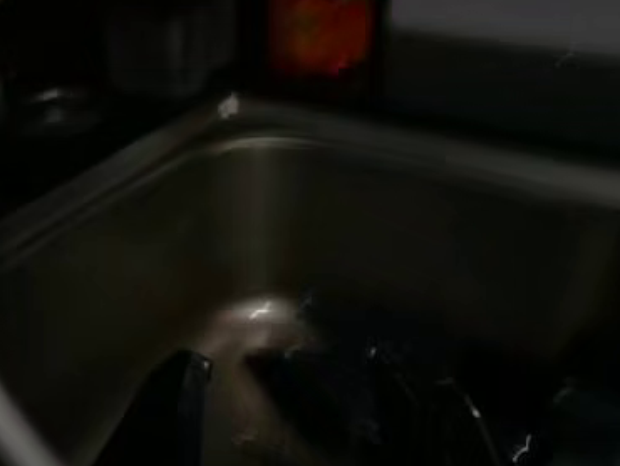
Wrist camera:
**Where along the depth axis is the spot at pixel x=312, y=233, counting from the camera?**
57.6 centimetres

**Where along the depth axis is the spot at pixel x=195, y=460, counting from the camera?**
8.2 centimetres

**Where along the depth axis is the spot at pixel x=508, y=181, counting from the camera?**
50.8 centimetres

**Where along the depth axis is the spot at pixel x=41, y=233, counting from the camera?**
39.3 centimetres

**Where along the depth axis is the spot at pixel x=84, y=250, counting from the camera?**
42.8 centimetres

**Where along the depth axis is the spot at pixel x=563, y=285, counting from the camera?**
51.4 centimetres

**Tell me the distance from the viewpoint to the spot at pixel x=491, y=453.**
8.0 centimetres

